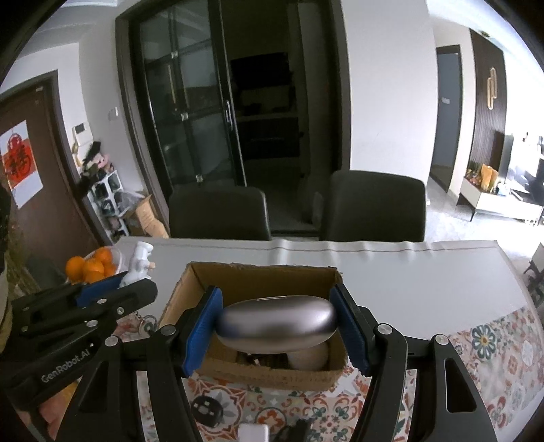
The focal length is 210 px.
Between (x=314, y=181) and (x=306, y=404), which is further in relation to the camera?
(x=314, y=181)

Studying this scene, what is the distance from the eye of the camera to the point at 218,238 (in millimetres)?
644

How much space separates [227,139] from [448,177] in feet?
9.61

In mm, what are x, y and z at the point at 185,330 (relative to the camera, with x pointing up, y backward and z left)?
(-41, -76, 38)

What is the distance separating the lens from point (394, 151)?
43.32 inches

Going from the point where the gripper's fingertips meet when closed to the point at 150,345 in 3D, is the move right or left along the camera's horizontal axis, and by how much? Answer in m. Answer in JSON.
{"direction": "left", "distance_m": 0.050}

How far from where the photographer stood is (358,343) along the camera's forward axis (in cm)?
7.2

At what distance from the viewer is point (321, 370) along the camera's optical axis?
0.921 feet

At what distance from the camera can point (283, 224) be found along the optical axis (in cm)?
183.3

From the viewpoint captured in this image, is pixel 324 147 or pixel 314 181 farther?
pixel 314 181

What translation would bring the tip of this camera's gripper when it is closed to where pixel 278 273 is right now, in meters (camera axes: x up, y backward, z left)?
(-0.020, -0.166, -0.003)

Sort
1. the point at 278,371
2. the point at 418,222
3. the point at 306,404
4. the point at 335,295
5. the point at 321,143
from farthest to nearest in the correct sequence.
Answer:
the point at 321,143
the point at 418,222
the point at 306,404
the point at 278,371
the point at 335,295

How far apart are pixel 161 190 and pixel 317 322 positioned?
6.156 ft

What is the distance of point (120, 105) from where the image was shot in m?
1.06

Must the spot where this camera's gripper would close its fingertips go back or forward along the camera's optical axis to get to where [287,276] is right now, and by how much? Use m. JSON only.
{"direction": "forward", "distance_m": 0.167}

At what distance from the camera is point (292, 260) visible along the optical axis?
0.51m

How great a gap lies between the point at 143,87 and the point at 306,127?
4.264 feet

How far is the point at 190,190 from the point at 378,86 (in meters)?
1.14

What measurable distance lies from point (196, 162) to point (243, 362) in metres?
1.49

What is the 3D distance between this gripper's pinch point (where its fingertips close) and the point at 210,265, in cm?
20.8

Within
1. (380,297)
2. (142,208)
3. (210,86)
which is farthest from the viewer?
(142,208)

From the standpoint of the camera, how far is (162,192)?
1628 millimetres

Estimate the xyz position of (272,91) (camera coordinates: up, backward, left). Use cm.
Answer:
(200.1, -246.2, 3.7)

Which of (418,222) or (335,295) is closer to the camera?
(335,295)

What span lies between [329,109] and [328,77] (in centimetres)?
24.1

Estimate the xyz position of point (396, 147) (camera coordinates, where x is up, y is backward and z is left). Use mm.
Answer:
(547, -1078, -764)

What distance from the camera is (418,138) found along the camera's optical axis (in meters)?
1.00
